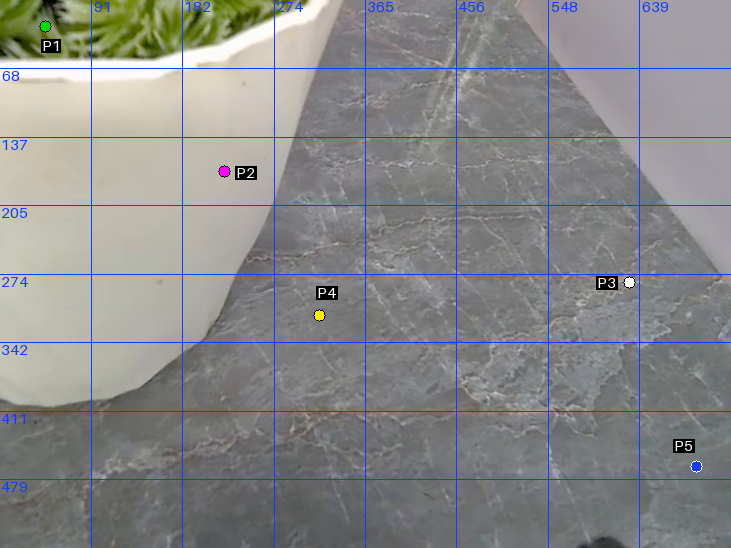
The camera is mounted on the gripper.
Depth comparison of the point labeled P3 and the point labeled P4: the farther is the point labeled P3.
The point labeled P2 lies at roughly 11.5 cm from the camera.
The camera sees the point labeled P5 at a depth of 22.9 cm.
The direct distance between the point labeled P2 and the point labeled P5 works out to 19.3 cm.
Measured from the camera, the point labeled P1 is 9.3 cm away.
